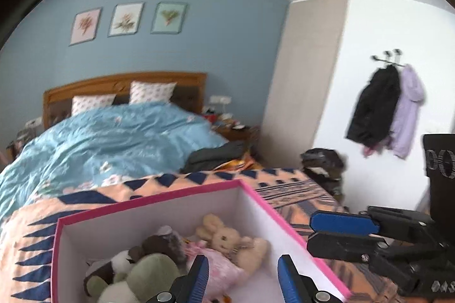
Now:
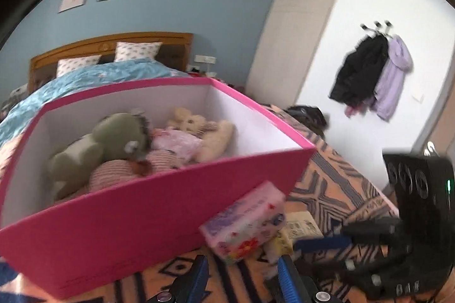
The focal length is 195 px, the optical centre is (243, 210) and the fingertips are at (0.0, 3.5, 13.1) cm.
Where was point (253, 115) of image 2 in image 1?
[288, 241]
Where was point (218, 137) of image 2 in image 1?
[253, 257]
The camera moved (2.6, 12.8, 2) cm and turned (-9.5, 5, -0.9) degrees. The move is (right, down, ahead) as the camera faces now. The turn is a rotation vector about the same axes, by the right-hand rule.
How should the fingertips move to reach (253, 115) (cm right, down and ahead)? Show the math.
Same point in image 1: (288, 241)
Lens distortion: too large to triangulate
Estimated depth ≈ 23.9 cm
Right of the camera ≈ 1.4 cm
Down from the camera ≈ -12.7 cm
From the fingertips = (right, down, depth) − fingertips = (1.4, -12.7, 23.9) − (0.0, 3.5, 13.1) = (1.4, -16.2, 10.8) cm
Between the fingers? no
